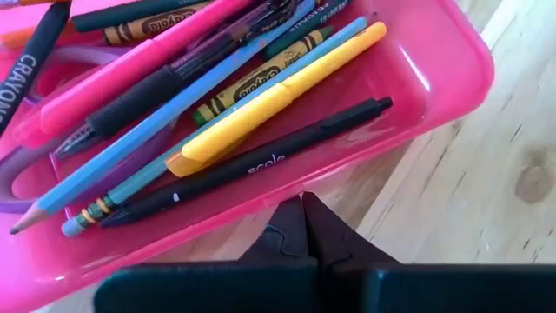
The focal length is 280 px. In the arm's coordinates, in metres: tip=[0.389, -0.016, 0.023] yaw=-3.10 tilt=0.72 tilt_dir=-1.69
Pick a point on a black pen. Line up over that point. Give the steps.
Black pen: at (261, 161)
Spot straight below the gripper: (294, 217)
Gap right in the picture: about -0.017 m
Gap up in the picture: about 0.021 m
Picture right, in the arm's axes = (cos(yaw), sin(yaw)) = (cos(-3.10), sin(-3.10)) = (-0.999, -0.042)
Picture up, in the arm's axes = (-sin(yaw), cos(yaw)) = (0.042, -0.999)
Move = gap right * picture right + gap up * picture up = -0.017 * (-0.999, -0.042) + 0.021 * (0.042, -0.999) = (0.018, -0.020) m
Target = tip + move = (0.389, -0.016) + (0.018, -0.020) = (0.407, -0.036) m
Distance to move = sqrt(0.018^2 + (-0.020)^2) = 0.027 m
Already lined up (within 0.02 m)? 0.027 >= 0.02, so no
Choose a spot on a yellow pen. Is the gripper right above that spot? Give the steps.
Yellow pen: at (278, 90)
Spot straight below the gripper: (294, 217)
Gap right in the picture: about -0.011 m
Gap up in the picture: about 0.048 m
Picture right, in the arm's axes = (cos(yaw), sin(yaw)) = (cos(-3.10), sin(-3.10)) = (-0.999, -0.042)
Picture up, in the arm's axes = (-sin(yaw), cos(yaw)) = (0.042, -0.999)
Move = gap right * picture right + gap up * picture up = -0.011 * (-0.999, -0.042) + 0.048 * (0.042, -0.999) = (0.013, -0.047) m
Target = tip + move = (0.389, -0.016) + (0.013, -0.047) = (0.402, -0.063) m
Distance to move = sqrt(0.013^2 + (-0.047)^2) = 0.049 m
Lined up (within 0.02 m)? 0.049 >= 0.02, so no
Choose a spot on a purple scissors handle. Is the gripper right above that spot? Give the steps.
Purple scissors handle: at (17, 165)
Spot straight below the gripper: (294, 217)
Gap right in the picture: about -0.112 m
Gap up in the picture: about 0.015 m
Picture right, in the arm's axes = (cos(yaw), sin(yaw)) = (cos(-3.10), sin(-3.10)) = (-0.999, -0.042)
Picture up, in the arm's axes = (-sin(yaw), cos(yaw)) = (0.042, -0.999)
Move = gap right * picture right + gap up * picture up = -0.112 * (-0.999, -0.042) + 0.015 * (0.042, -0.999) = (0.113, -0.010) m
Target = tip + move = (0.389, -0.016) + (0.113, -0.010) = (0.502, -0.026) m
Distance to move = sqrt(0.113^2 + (-0.010)^2) = 0.113 m
Lined up (within 0.02 m)? 0.113 >= 0.02, so no
